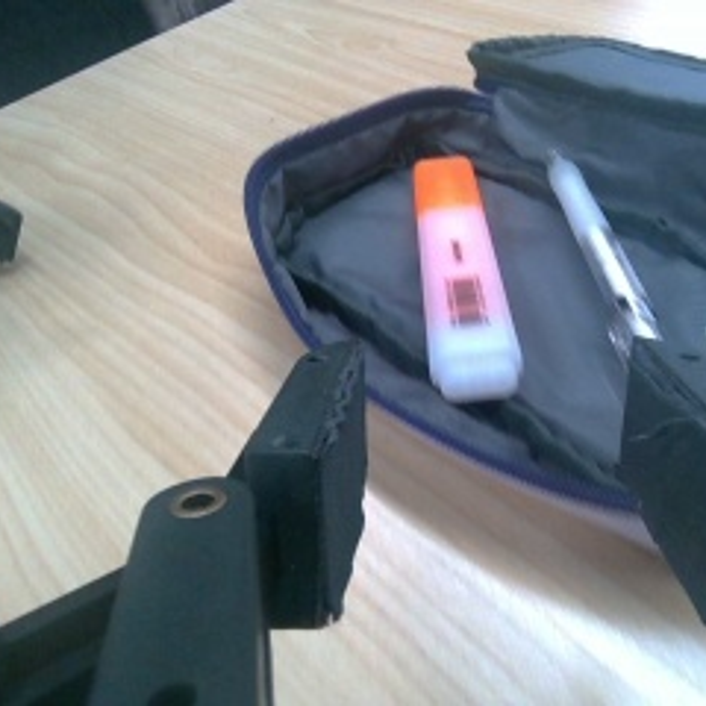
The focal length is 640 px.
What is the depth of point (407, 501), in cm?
17.9
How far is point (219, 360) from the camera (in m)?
0.225
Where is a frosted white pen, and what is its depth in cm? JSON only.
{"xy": [572, 195], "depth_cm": 22.4}
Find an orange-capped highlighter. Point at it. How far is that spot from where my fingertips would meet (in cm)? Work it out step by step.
Where the fingertips would meet: at (493, 401), depth: about 11.2 cm
Orange-capped highlighter: at (472, 336), depth: about 17.7 cm
Forward = object depth - fingertip depth = 17.7 - 11.2 = 6.5 cm
Right of the fingertips: about -0.1 cm
Down from the fingertips: about -1.3 cm
Distance = sqrt(forward^2 + right^2 + down^2) = sqrt(6.5^2 + (-0.1)^2 + (-1.3)^2) = 6.6 cm
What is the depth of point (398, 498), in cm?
17.9
